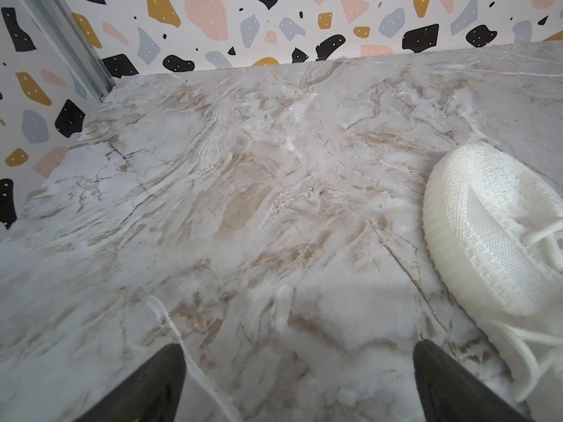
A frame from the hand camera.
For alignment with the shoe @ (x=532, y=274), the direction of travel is right.
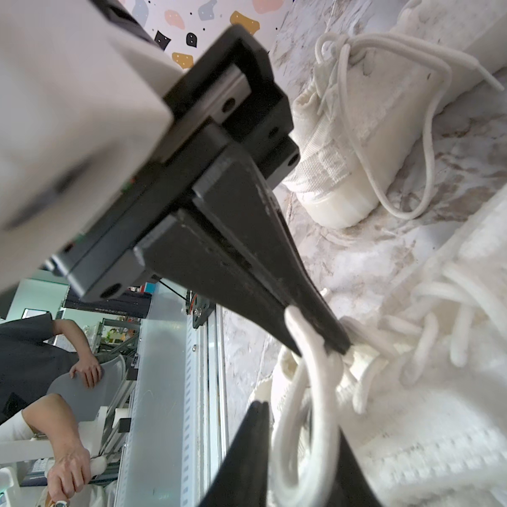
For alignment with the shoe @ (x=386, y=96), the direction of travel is right.
